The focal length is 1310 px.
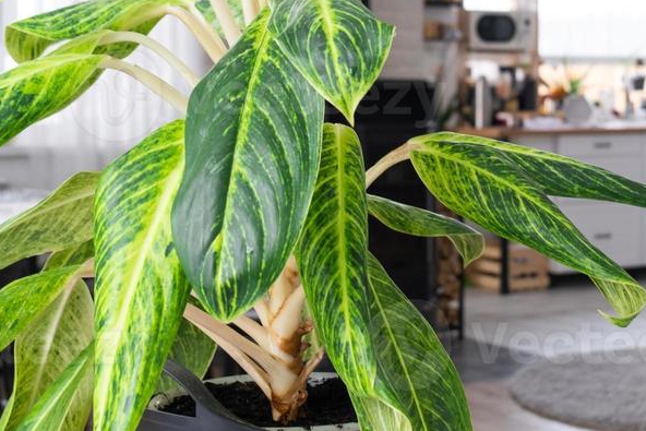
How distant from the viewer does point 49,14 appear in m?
0.86

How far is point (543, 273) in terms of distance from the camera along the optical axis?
6827 mm

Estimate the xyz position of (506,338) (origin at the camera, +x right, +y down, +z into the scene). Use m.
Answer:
(0.76, 0.51, 5.37)

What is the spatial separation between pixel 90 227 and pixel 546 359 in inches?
164

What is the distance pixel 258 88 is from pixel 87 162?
468 cm

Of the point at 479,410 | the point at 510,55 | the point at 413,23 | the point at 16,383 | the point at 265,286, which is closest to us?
the point at 265,286

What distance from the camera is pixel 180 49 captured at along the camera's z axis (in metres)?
5.15

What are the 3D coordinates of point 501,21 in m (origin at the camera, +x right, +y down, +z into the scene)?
(0.98, -1.07, 7.08)

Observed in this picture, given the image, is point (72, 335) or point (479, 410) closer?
point (72, 335)

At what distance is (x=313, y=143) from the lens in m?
0.59

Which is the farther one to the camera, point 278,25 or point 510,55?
point 510,55

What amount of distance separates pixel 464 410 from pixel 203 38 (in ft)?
0.93

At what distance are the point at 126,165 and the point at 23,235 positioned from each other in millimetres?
211

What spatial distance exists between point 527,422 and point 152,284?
350 centimetres

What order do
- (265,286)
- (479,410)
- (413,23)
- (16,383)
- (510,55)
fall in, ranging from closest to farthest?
(265,286), (16,383), (479,410), (413,23), (510,55)

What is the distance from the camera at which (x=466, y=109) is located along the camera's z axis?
271 inches

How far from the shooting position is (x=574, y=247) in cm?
72

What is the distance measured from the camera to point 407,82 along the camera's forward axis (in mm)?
4676

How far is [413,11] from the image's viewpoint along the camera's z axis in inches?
227

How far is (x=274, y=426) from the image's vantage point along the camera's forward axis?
846 mm

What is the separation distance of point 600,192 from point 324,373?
0.29m

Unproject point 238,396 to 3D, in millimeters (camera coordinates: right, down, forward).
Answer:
(-56, 122, 906)

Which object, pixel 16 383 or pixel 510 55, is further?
pixel 510 55
